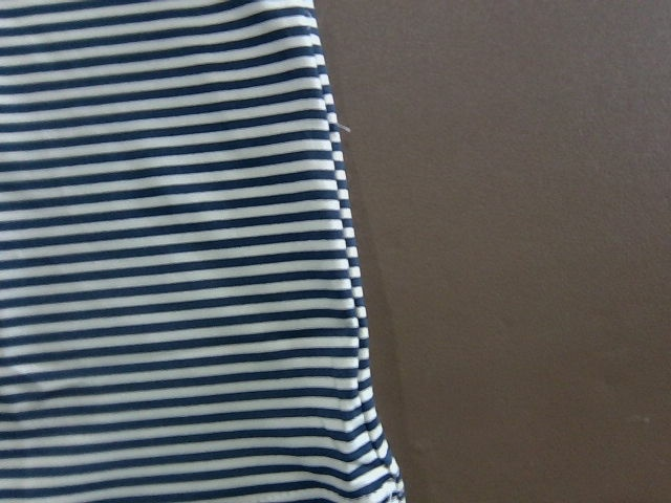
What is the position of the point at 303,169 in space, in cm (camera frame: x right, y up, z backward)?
(-1.1, 2.6, -15.5)

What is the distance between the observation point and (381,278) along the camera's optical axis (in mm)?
161

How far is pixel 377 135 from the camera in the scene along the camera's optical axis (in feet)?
0.529

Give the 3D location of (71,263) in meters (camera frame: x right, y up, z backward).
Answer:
(-0.086, -0.004, -0.156)

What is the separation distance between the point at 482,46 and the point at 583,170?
53 millimetres

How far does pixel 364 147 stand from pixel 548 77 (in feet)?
0.217

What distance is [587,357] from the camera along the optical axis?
0.161 m

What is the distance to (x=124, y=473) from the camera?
15.5 cm

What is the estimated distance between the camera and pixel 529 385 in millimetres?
161

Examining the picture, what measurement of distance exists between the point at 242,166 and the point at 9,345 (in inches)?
3.75

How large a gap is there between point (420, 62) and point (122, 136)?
0.331ft

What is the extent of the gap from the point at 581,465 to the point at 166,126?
6.96 inches

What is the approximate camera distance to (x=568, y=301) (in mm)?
161

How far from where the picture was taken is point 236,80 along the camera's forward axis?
0.157m

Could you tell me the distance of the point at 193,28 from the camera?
0.515ft

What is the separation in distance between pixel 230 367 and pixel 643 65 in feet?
0.557

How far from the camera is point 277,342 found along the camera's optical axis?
156 millimetres

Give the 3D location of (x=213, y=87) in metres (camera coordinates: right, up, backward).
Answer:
(-0.040, 0.053, -0.157)
